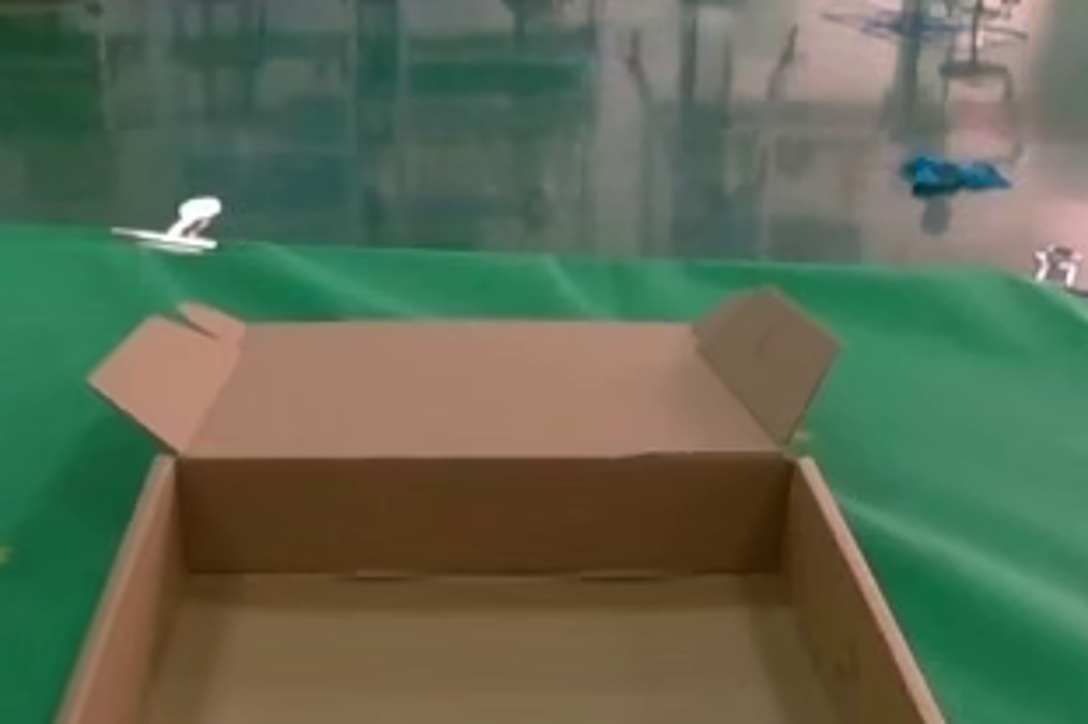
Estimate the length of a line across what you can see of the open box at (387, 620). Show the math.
True span ~ 24.1 cm
Opposite edges: (93, 625), (891, 614)
Apparent span = sqrt((891 - 93)**2 + (625 - 614)**2) = 798 px
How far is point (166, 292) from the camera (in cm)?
80.0
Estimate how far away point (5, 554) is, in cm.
53.1
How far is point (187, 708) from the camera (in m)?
0.45
